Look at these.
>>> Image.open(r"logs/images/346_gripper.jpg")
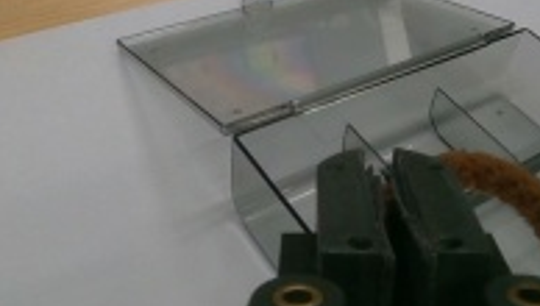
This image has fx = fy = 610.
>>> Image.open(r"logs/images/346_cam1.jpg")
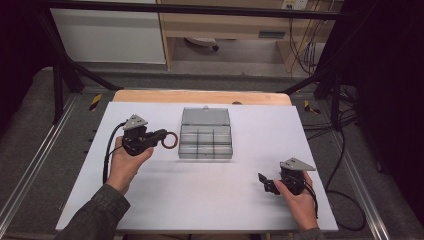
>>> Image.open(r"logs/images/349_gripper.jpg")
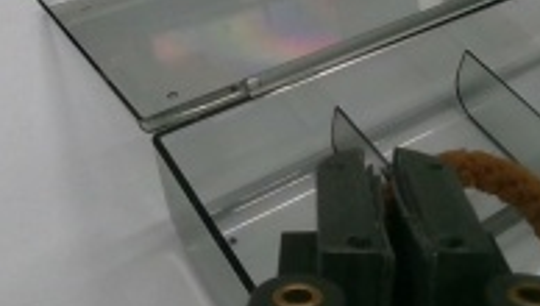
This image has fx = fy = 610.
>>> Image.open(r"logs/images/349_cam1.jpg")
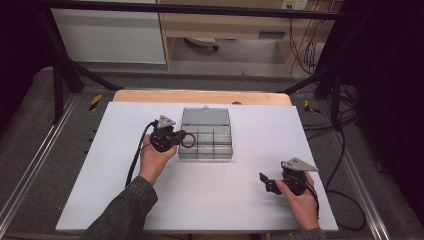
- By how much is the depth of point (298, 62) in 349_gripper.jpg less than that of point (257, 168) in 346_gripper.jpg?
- 4.7 cm
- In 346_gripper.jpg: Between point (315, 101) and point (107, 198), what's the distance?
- 10.0 cm
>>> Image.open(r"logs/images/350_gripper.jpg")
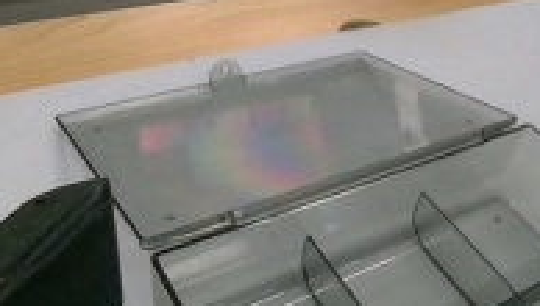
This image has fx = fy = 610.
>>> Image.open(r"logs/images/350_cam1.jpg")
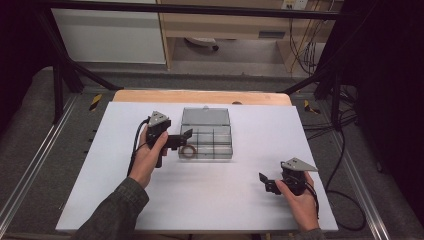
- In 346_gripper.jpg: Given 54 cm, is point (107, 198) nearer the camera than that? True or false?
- True
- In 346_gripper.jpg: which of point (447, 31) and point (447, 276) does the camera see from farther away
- Point (447, 31)
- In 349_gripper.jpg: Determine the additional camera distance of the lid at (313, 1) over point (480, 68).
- 3.3 cm
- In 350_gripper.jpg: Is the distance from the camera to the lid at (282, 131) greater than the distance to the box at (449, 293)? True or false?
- True
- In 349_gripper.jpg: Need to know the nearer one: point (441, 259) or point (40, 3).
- Point (441, 259)
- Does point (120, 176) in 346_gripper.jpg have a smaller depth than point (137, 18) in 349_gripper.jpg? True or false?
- False
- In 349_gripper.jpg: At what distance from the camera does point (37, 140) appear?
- 21.7 cm
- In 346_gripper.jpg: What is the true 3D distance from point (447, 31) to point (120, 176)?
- 18.1 cm
